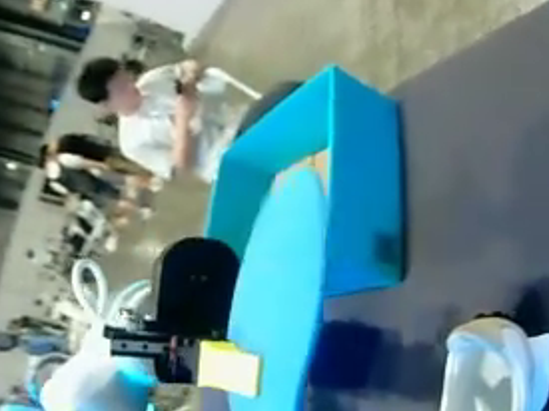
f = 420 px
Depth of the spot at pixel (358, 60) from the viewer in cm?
~227.5 cm
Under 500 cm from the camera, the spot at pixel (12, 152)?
no
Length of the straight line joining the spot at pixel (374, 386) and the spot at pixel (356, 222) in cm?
~22.1 cm
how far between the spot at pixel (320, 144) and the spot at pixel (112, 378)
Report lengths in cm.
~56.7 cm
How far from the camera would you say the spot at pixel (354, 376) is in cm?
~55.3 cm
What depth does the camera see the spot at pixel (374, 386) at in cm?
~51.8 cm
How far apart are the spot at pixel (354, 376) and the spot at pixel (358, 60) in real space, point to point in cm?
~206.0 cm
